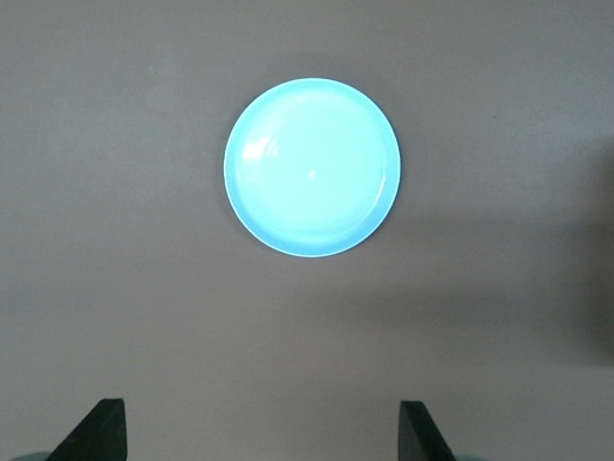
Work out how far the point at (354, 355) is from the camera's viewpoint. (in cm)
Roughly 53.3cm.
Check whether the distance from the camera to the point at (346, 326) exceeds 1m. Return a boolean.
False
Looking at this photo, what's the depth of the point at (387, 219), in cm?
Roughly 51.5cm.
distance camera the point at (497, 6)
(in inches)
Roughly 19.3in.
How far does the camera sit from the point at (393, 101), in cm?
Roughly 50.1cm.
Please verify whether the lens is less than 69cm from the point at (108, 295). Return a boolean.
True
